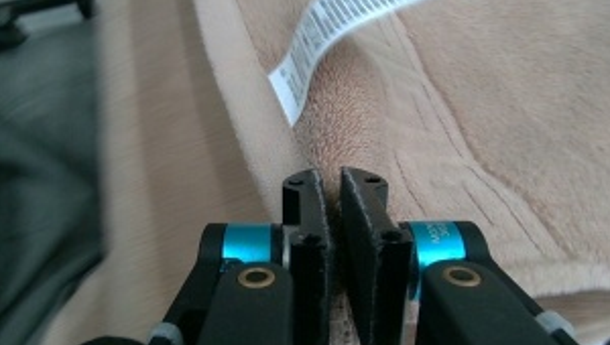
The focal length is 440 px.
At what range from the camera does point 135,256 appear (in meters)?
0.179

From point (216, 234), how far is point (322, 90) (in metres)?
0.105

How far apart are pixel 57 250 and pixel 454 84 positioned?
0.833 ft

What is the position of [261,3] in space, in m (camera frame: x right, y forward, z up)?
(-0.022, 0.223, 0.085)

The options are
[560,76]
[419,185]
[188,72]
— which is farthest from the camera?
[188,72]

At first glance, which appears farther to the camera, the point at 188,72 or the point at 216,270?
the point at 188,72

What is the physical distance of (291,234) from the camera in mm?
83

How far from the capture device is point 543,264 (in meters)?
0.139

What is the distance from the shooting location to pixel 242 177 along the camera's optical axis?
0.196 m

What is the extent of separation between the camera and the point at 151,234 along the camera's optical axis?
0.602 feet

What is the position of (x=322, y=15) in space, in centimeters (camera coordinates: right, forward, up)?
(0.7, 18.0, 6.3)

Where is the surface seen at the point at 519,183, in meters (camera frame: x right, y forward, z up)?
(0.078, 0.165, -0.004)

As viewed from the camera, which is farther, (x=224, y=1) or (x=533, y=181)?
(x=224, y=1)

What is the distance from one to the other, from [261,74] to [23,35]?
308 millimetres

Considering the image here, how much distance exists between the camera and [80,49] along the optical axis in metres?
0.352

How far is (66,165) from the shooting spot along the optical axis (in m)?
0.305

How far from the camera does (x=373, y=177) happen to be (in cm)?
10.7

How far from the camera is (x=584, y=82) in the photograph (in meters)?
0.194

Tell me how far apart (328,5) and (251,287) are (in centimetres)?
14.2

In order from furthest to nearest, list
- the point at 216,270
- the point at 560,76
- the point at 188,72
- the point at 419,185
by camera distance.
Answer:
the point at 188,72 → the point at 560,76 → the point at 419,185 → the point at 216,270

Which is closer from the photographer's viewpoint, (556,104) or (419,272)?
(419,272)

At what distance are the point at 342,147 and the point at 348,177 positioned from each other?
5.3 centimetres

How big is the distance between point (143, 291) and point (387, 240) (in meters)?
0.126
